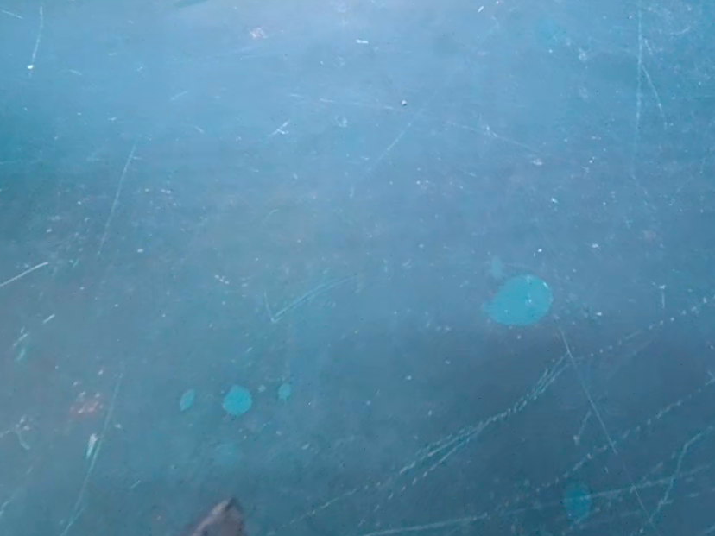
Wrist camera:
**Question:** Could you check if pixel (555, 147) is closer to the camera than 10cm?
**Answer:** no

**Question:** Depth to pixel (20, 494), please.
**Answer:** 18.8cm

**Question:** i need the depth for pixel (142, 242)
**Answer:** 22.0cm

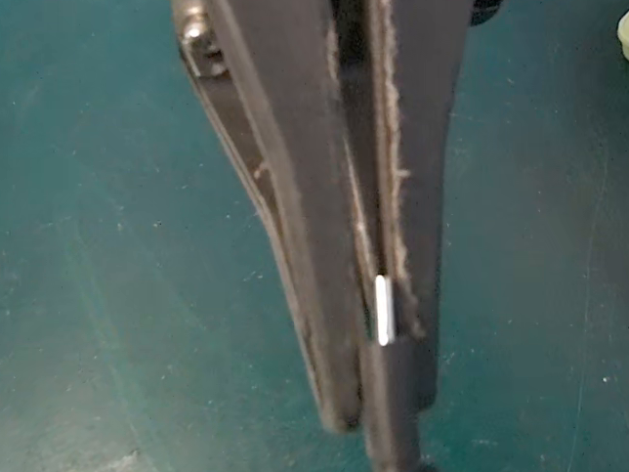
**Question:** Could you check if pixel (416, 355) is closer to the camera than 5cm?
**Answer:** no

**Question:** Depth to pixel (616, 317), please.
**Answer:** 29.7cm

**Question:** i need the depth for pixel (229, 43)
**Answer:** 9.1cm

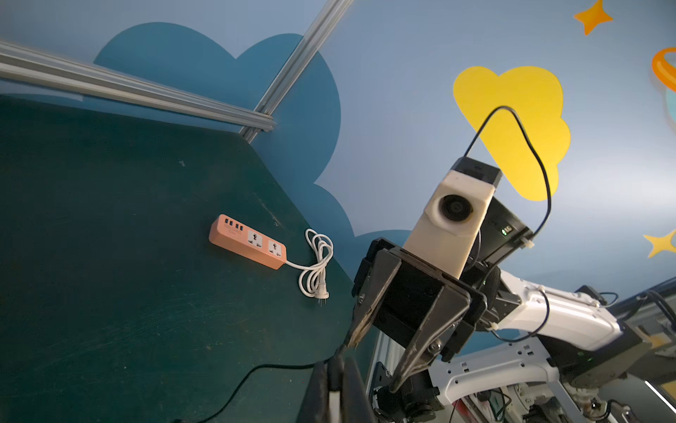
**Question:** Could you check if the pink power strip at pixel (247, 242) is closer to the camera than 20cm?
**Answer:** no

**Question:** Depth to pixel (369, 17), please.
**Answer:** 56.4cm

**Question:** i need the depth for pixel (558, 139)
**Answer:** 50.9cm

